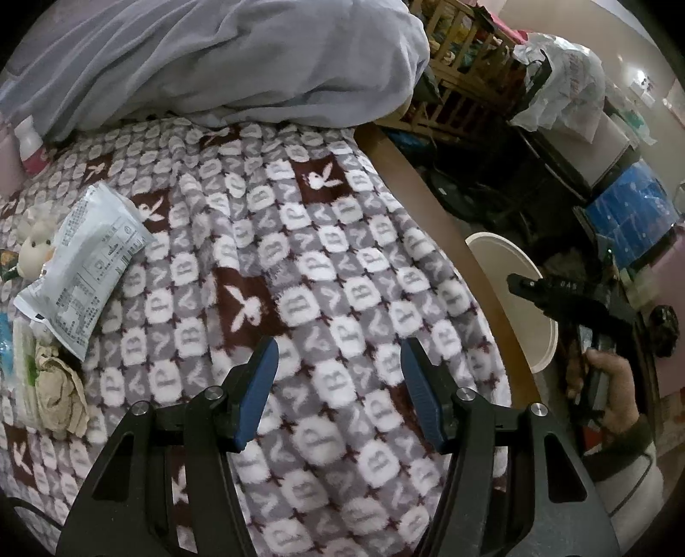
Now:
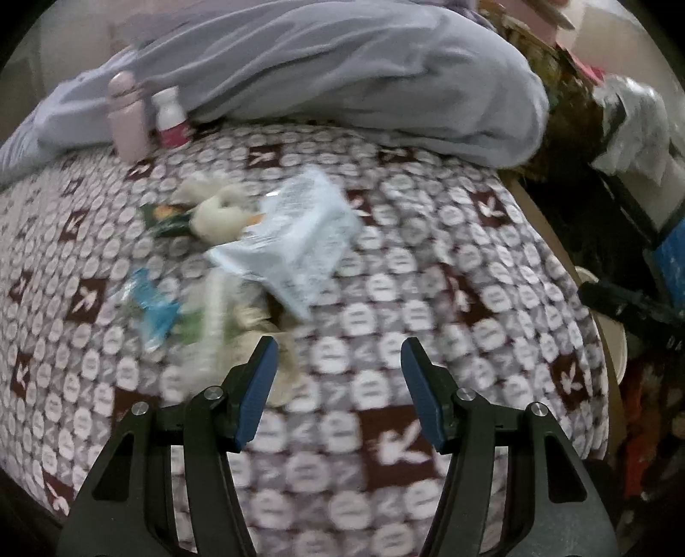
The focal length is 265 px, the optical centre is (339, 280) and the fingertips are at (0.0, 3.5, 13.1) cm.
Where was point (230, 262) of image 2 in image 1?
[26, 306]
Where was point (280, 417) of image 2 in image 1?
[85, 447]
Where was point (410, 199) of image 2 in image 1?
[210, 189]
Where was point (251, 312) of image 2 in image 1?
[44, 351]
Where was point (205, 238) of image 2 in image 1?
[27, 278]
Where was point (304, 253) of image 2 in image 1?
[70, 288]
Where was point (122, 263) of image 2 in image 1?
out of view
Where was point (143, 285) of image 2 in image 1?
[4, 328]
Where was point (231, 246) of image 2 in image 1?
[27, 290]
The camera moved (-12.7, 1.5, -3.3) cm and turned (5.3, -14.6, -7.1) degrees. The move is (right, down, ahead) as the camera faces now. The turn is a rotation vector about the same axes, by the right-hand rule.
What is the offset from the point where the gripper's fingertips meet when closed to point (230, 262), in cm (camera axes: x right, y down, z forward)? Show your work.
Same point in image 1: (26, 306)
Lens distortion: too large to triangulate
Depth by eye ≈ 17.2 cm
Right of the camera ≈ -7.5 cm
Down from the camera ≈ -1.2 cm
From the fingertips = (right, down, depth) − fingertips = (-7.5, -1.2, 17.2) − (0.0, 3.5, 13.1) = (-7.5, -4.7, 4.1) cm
Between the fingers? no
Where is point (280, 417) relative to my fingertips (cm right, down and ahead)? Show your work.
Same point in image 1: (85, 447)
Lens distortion: too large to triangulate
Depth by eye ≈ 15.6 cm
Right of the camera ≈ -3.9 cm
Down from the camera ≈ 9.1 cm
From the fingertips = (right, down, depth) − fingertips = (-3.9, 9.1, 15.6) − (0.0, 3.5, 13.1) = (-3.9, 5.6, 2.5) cm
Between the fingers? no
